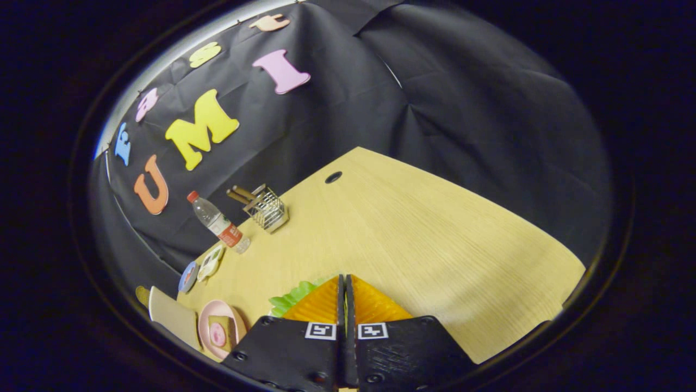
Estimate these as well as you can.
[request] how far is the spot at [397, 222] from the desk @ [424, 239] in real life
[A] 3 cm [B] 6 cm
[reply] [B] 6 cm
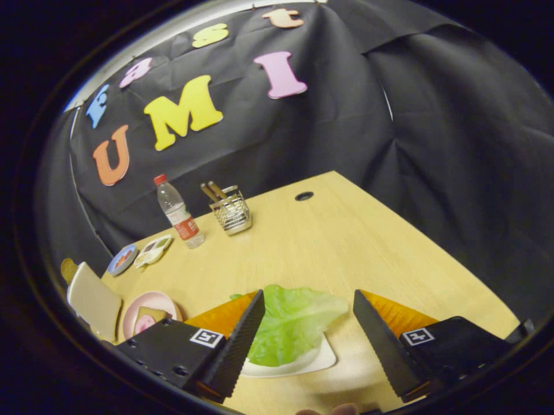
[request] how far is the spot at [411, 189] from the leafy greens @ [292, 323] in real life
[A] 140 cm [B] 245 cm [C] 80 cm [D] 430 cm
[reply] [C] 80 cm
